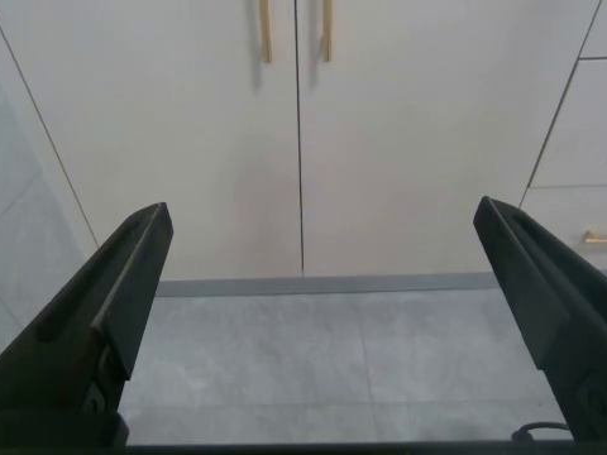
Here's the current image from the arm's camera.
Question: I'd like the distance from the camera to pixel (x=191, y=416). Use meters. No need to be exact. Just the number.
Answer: 0.75

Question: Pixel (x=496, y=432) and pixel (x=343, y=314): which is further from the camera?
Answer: pixel (x=343, y=314)

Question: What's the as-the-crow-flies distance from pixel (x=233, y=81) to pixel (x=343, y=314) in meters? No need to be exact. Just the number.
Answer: 0.56

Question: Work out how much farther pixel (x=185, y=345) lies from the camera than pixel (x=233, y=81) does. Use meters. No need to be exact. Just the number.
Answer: 0.28

